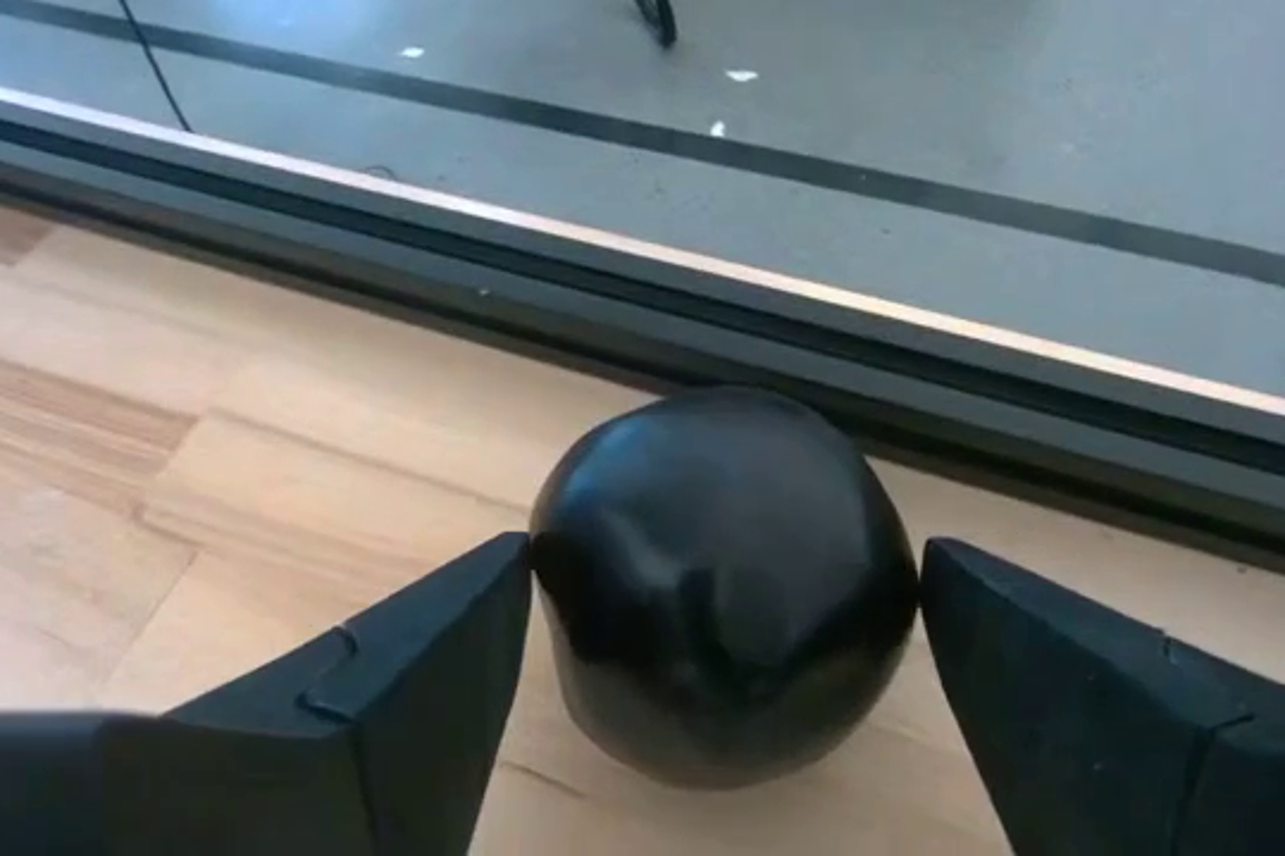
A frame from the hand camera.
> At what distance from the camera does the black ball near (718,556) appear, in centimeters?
9.5 centimeters.
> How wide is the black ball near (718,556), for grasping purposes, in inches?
1.9 inches.
